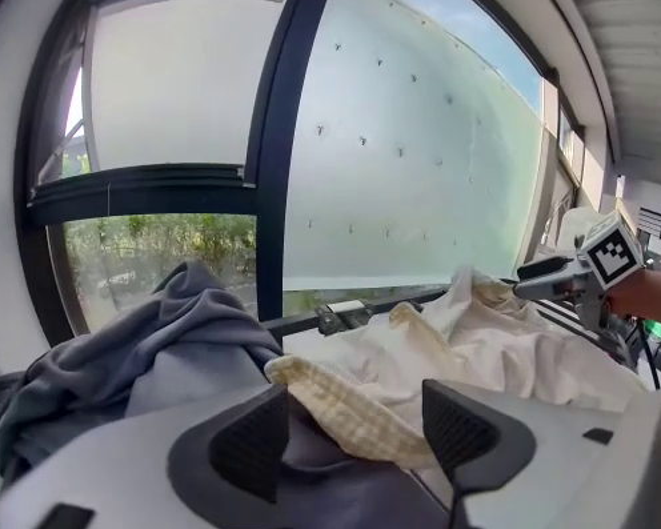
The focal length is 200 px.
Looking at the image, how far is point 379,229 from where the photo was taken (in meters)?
0.752

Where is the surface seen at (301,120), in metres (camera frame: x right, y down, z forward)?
(-0.099, -0.450, 0.570)

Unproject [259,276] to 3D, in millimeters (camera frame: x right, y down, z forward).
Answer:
(-209, 33, 579)

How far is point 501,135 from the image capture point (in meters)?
0.751

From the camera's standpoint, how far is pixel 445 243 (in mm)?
860

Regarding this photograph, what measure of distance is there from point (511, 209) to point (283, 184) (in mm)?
1285

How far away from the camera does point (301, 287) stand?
73.9 cm

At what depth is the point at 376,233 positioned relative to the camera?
75.4 centimetres

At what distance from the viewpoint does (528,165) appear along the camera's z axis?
2.845 ft

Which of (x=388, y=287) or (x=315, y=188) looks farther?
(x=388, y=287)

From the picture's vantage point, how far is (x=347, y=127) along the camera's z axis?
0.608m

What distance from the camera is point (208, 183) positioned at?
0.497 m

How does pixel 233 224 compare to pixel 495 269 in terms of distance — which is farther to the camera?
pixel 495 269

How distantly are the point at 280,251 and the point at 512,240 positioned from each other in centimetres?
140.8

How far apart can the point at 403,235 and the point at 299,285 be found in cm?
46.0

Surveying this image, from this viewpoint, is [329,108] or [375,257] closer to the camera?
[329,108]

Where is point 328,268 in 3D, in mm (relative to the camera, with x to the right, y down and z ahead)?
(-8, 15, 747)

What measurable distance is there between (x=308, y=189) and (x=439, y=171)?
0.548m

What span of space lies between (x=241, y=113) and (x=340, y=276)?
636 millimetres

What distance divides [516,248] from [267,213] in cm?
154.2

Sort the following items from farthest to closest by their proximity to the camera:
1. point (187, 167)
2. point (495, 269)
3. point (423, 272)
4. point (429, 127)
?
point (495, 269) → point (423, 272) → point (429, 127) → point (187, 167)

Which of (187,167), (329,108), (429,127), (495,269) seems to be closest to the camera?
(187,167)

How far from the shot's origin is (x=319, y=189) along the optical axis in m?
0.653
